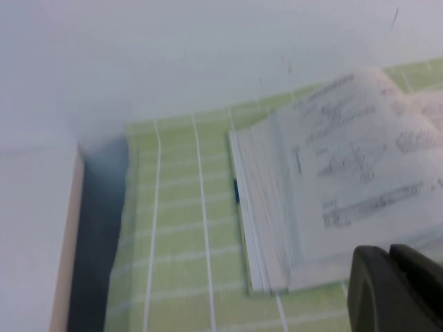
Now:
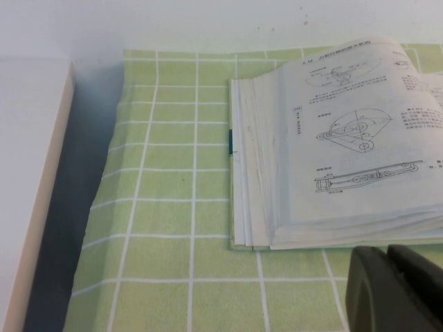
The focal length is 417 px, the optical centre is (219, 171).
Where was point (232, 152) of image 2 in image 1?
[239, 200]
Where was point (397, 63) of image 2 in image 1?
[383, 92]
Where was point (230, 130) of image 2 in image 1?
[234, 180]
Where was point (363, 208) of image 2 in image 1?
[372, 236]
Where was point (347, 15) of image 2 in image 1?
[328, 56]
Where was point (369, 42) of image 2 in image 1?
[352, 76]
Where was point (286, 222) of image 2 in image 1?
[301, 261]
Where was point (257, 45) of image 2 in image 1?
[249, 96]
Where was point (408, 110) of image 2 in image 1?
[401, 135]
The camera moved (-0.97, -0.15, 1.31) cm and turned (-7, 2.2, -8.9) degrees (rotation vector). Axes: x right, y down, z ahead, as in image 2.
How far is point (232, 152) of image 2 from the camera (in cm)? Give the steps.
Same point in image 1: (239, 200)
Lens distortion: small
Without the rotation = (239, 200) rotated by (7, -2.2, 8.9) degrees = (222, 151)
Parallax in x = 222 − 232 = -10 px
Pixels from centre = 222 − 219 = 3 px
Depth = (focal length × move right − pixels from centre × move ahead) / parallax = (417 × (-0.97) − 3 × 1.31) / (-10) = (-404.49 − 3.93) / (-10) = -408.42 / (-10) = 40.8 cm
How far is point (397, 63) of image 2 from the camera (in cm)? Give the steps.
Same point in image 1: (383, 92)
Lens distortion: small
Without the rotation = (383, 92) rotated by (7, -2.2, 8.9) degrees = (383, 65)
Parallax in x = 383 − 397 = -14 px
Pixels from centre = 383 − 219 = 164 px
Depth = (focal length × move right − pixels from centre × move ahead) / parallax = (417 × (-0.97) − 164 × 1.31) / (-14) = (-404.49 − 214.84) / (-14) = -619.33 / (-14) = 44.2 cm
